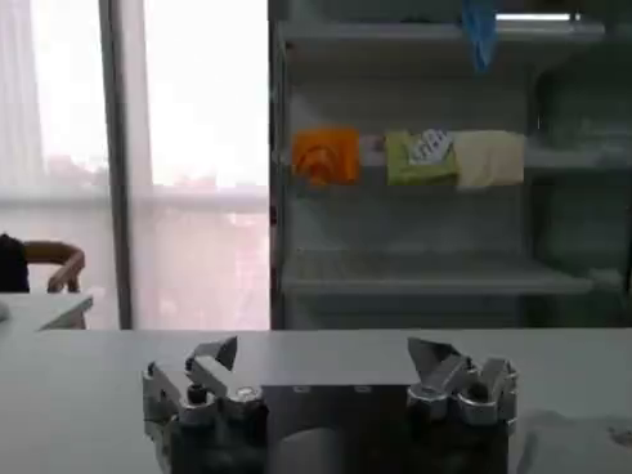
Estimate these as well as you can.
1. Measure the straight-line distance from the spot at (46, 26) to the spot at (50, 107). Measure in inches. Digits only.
12.8
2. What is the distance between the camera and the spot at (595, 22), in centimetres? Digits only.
123.1
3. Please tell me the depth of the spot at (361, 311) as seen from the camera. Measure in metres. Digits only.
1.596
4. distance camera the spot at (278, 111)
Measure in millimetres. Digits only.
1075
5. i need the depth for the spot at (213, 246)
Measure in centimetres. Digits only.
180.4
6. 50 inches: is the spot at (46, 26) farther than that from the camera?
yes
